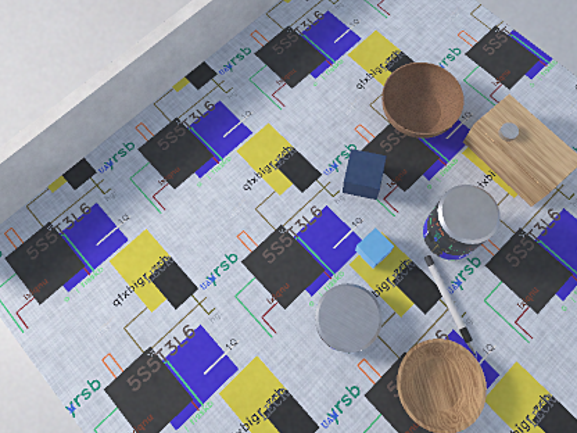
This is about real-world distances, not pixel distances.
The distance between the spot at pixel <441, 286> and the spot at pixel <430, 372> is 4 inches.
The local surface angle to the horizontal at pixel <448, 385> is 0°.
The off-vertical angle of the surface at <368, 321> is 90°.
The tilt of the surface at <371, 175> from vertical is 90°.
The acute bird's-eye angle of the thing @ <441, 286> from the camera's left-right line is 68°.
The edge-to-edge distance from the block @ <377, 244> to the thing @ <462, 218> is 2 inches.
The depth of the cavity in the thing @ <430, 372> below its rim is 1 inch.
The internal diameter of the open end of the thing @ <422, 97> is 4 inches.
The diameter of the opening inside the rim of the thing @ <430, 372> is 4 inches.
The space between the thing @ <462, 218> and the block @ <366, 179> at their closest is 3 inches.
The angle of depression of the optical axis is 74°.
